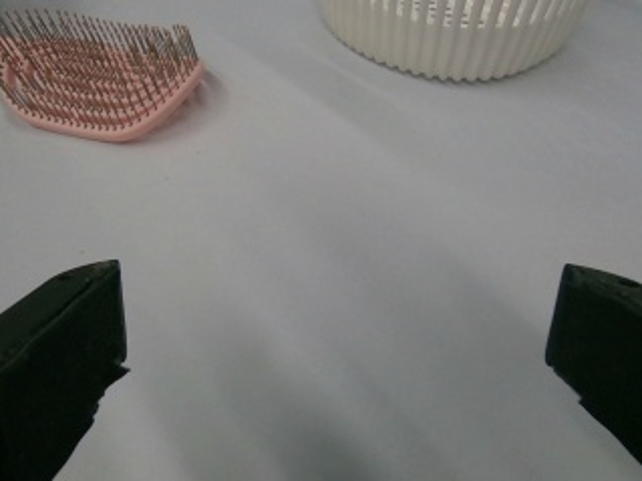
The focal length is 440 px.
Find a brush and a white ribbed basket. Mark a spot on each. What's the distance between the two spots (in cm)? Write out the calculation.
Brush: at (97, 75), depth ≈ 24.2 cm
White ribbed basket: at (453, 41), depth ≈ 21.0 cm
Offset in the image plane ≈ 18.6 cm
Depth offset = 24.2 - 21.0 = 3.2 cm
Total distance = √(offset in the image plane² + depth offset²) = √(18.6² + 3.2²) = 18.9 cm
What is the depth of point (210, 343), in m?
0.161
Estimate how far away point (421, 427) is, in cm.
13.8
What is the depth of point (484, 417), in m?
0.138
